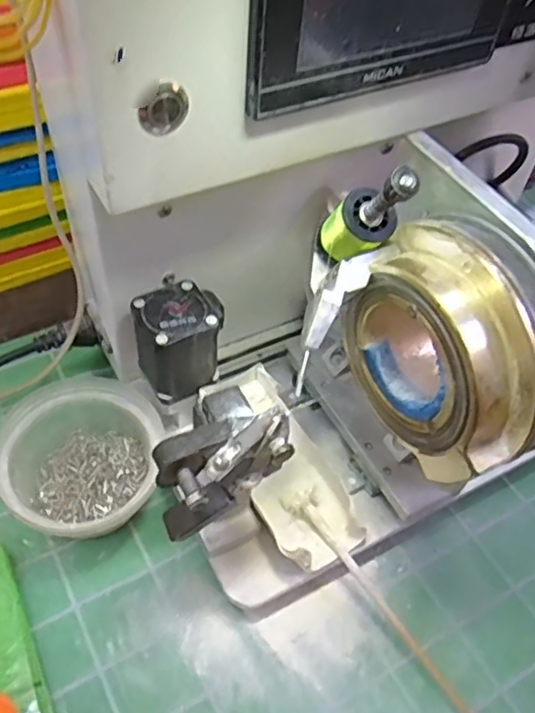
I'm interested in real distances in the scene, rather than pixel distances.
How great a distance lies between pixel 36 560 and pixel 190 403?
0.429ft

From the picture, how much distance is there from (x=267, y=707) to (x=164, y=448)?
0.533 feet

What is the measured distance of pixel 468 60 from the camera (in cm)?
31.2

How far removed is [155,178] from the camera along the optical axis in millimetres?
272

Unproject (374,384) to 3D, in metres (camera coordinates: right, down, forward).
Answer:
(0.055, 0.015, 0.324)

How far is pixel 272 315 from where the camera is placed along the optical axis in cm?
45.3

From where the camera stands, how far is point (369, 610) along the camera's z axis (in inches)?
14.31

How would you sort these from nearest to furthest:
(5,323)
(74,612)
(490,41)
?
(490,41) → (74,612) → (5,323)

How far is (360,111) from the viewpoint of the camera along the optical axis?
30.5 cm

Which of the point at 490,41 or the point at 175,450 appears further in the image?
the point at 490,41

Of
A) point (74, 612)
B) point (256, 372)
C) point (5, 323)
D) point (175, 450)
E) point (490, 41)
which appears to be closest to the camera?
point (175, 450)

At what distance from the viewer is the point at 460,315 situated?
275 millimetres

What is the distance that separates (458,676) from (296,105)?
0.311 m

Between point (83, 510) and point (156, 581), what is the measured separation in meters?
0.061

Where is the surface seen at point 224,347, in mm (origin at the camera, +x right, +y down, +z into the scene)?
(-32, -7, 459)

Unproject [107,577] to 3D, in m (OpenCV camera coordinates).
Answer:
(-0.095, 0.132, 0.362)

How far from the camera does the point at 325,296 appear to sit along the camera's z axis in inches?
11.10

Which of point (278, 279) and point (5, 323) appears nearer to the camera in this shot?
point (278, 279)

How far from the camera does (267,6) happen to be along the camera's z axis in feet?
0.779

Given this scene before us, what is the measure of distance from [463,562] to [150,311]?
24.6 centimetres

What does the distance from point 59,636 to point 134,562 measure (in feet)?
0.186

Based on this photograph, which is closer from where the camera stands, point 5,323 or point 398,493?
point 398,493

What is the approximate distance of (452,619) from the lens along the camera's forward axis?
1.205 ft
